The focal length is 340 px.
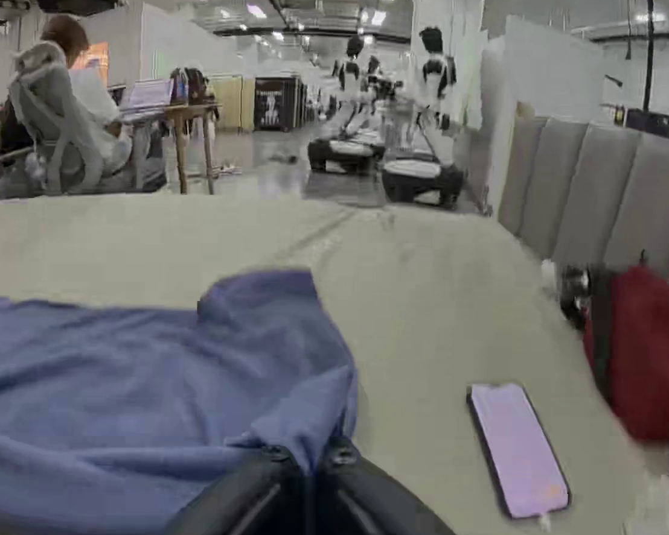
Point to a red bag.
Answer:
(650,350)

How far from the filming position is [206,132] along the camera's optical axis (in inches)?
90.13

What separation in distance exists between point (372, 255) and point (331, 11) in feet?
25.367

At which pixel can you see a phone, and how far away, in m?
(518,446), 0.295 m

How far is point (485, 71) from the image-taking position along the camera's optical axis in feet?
9.458

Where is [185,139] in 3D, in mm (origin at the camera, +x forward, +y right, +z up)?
(1805, -866, 759)

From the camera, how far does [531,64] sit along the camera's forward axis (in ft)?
7.450

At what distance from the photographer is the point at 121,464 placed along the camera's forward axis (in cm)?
22.3

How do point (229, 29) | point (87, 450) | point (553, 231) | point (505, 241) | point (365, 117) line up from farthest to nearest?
point (229, 29) > point (365, 117) > point (505, 241) > point (553, 231) > point (87, 450)

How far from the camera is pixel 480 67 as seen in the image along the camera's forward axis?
298.7cm

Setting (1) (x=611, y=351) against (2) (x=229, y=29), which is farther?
(2) (x=229, y=29)

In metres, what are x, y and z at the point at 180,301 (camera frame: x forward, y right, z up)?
(0.486, -0.234, -0.050)

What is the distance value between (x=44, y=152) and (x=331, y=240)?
1339 mm

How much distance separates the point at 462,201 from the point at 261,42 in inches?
235.92

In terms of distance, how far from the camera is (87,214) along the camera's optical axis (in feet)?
2.628

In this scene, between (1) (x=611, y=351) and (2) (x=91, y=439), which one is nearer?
(2) (x=91, y=439)

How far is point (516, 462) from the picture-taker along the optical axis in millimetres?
278

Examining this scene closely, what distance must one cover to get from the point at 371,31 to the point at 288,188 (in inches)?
211.98

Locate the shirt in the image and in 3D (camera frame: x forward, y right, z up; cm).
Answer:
(115, 383), at (31.7, -24.4, -12.8)

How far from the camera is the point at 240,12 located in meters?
5.992
